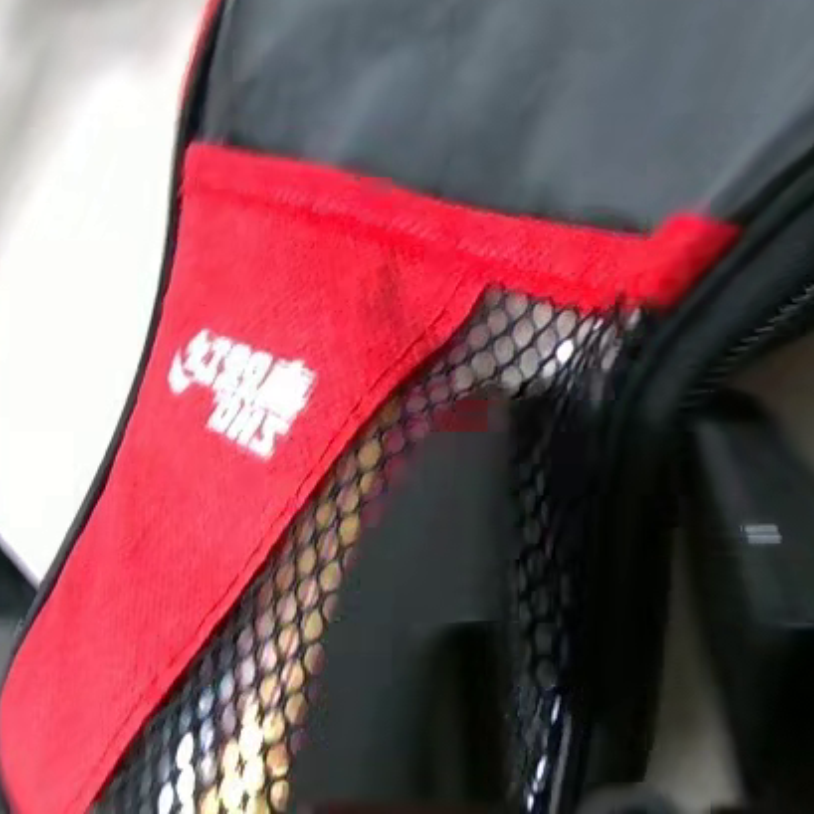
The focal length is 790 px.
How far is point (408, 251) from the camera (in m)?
0.116
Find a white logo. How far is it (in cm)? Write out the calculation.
Pixel: (261, 391)
Opposite edges: (212, 430), (256, 350)
Size in the image = sqrt((256 - 212)**2 + (430 - 350)**2) = 91 px
Actual size ~ 1.5 cm
Distance = focal length * actual size / size in the image = 790 * 1.5 / 91 = 13.0 cm
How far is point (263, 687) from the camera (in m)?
0.109
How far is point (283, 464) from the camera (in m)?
0.117
